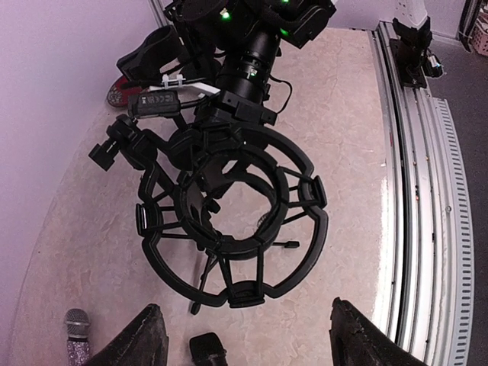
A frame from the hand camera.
How far to go forward till I'm level with the microphone seen at x=77, y=320?
A) 15.2 centimeters B) 7.0 centimeters C) 3.2 centimeters

A) 15.2 centimeters

Is the microphone seen at x=77, y=320 left or right of the robot hand?
A) right B) left

B) left

How far vertically does the microphone seen at x=77, y=320 sit from the gripper's forward line, in the gripper's own frame?
A) down by 27.1 centimeters B) up by 27.1 centimeters

A) down by 27.1 centimeters

